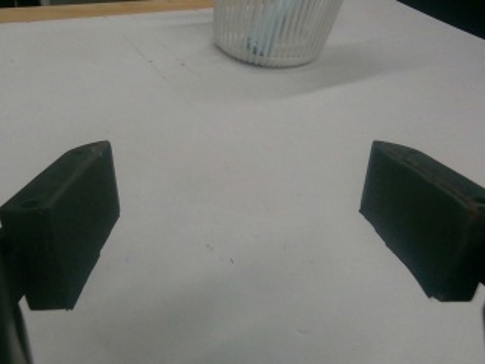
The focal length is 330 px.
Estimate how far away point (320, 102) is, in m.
0.307
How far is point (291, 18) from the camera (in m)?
0.301
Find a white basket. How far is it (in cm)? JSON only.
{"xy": [278, 31], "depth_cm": 30.9}
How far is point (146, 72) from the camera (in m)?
0.298
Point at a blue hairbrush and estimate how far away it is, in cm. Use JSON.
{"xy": [259, 40], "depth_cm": 31.6}
